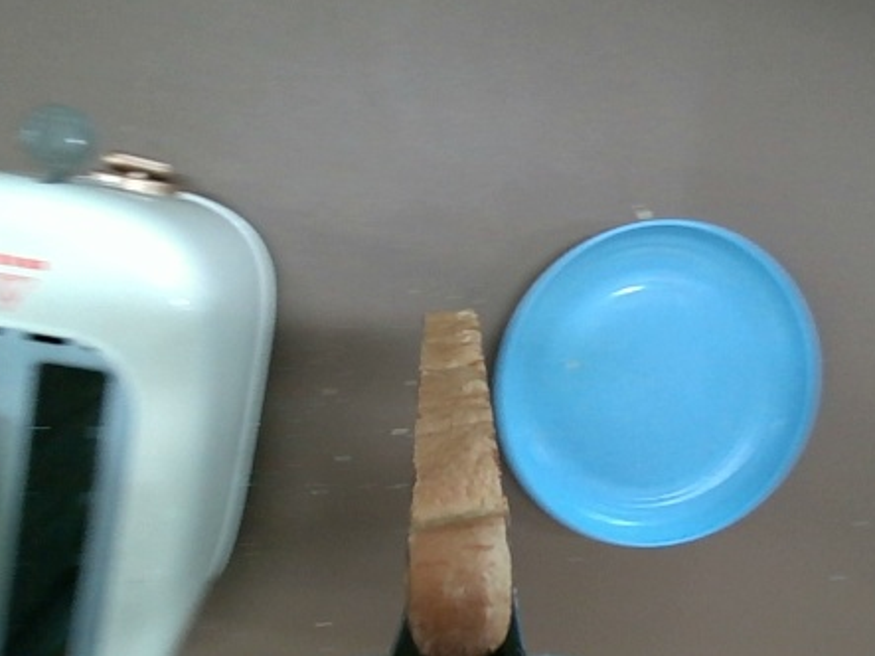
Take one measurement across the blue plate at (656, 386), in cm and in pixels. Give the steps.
Physical size ~ 19.9 cm
Edges: (618, 227), (696, 538)
Size in the image = sqrt((696 - 618)**2 + (538 - 227)**2) = 321 px
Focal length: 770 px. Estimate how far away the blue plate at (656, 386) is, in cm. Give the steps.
Depth = focal length * physical size / size in the image = 770 * 19.9 / 321 = 47.7 cm
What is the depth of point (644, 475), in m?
0.48
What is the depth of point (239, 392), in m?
0.36
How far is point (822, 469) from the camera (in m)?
0.52
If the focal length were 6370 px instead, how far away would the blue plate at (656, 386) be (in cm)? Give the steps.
Depth = focal length * physical size / size in the image = 6370 * 19.9 / 321 = 394.9 cm
